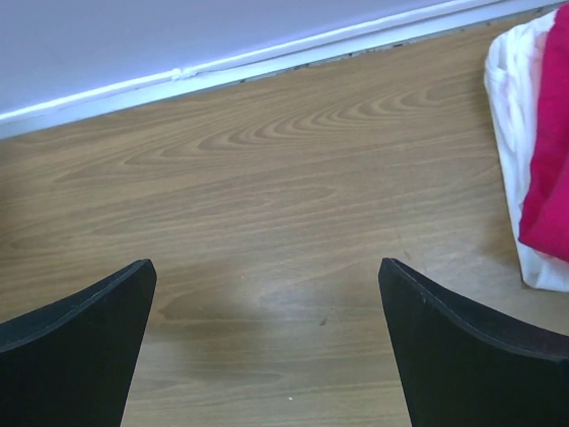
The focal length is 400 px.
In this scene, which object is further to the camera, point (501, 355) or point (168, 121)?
point (168, 121)

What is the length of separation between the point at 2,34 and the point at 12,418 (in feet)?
1.45

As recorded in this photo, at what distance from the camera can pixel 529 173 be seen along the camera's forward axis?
32.6cm

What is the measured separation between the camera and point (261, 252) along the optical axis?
39.4 centimetres

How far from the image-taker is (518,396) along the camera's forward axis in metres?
0.06

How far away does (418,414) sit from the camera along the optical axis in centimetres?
11.0

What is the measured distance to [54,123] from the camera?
49.6 centimetres

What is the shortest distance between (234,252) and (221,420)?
0.523 ft

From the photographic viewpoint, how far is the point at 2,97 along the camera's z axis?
48.3cm

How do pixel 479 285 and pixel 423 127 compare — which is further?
pixel 423 127

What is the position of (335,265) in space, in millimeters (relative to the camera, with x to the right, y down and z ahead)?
(47, 48, 374)

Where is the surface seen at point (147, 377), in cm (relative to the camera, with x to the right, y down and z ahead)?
(-13.8, 16.6, 39.7)

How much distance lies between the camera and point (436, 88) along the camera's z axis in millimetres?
384

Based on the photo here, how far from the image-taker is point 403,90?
0.39m

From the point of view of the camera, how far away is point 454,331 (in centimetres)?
8.6

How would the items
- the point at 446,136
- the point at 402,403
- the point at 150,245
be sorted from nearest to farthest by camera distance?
1. the point at 402,403
2. the point at 446,136
3. the point at 150,245

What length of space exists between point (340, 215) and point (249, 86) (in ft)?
0.57

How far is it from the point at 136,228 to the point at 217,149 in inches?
4.88

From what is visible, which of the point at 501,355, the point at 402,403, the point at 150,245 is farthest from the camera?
the point at 150,245

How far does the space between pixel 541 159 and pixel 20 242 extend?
544 mm

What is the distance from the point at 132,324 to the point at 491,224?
1.054 ft

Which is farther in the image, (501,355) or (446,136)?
(446,136)

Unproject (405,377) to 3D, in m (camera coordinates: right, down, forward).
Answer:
(0.037, 0.050, 0.121)
